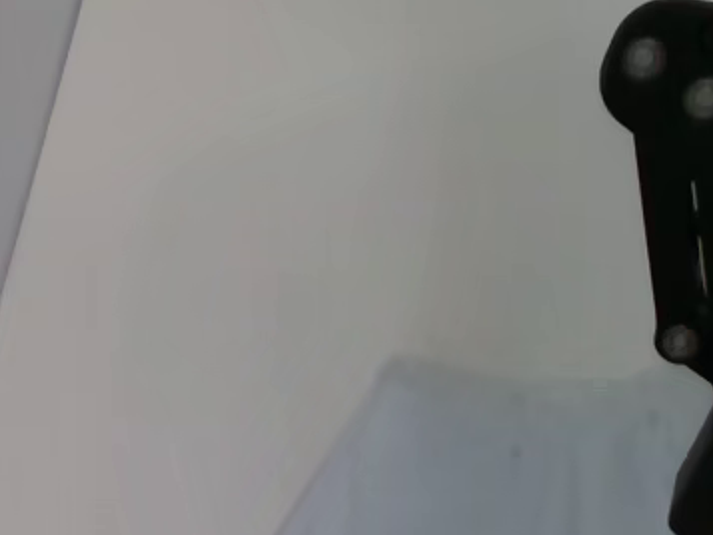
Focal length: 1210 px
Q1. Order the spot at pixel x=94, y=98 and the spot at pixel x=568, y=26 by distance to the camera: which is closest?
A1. the spot at pixel x=568, y=26

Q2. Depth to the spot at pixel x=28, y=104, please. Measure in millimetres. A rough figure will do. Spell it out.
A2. five hundred two millimetres

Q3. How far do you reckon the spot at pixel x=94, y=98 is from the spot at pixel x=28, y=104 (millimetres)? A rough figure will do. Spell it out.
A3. twenty-eight millimetres

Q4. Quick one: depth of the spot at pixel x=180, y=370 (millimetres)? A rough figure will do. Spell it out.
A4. four hundred twenty-six millimetres

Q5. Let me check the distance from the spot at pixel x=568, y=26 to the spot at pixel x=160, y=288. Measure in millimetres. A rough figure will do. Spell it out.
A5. one hundred seventy-six millimetres

